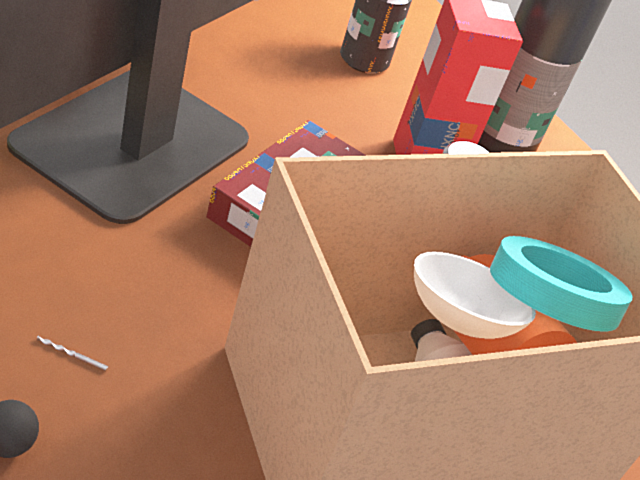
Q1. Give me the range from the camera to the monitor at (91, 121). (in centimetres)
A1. 101.7 cm.

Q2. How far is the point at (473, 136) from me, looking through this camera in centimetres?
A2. 105.6 cm.

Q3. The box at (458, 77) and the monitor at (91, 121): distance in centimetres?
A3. 38.8 cm.

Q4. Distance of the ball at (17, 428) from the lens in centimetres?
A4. 70.2 cm.

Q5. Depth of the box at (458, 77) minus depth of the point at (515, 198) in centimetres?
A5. 17.6 cm.

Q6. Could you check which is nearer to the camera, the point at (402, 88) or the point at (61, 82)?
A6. The point at (61, 82).

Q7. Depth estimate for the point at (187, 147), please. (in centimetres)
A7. 102.4 cm.

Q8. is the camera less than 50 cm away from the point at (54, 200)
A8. No.

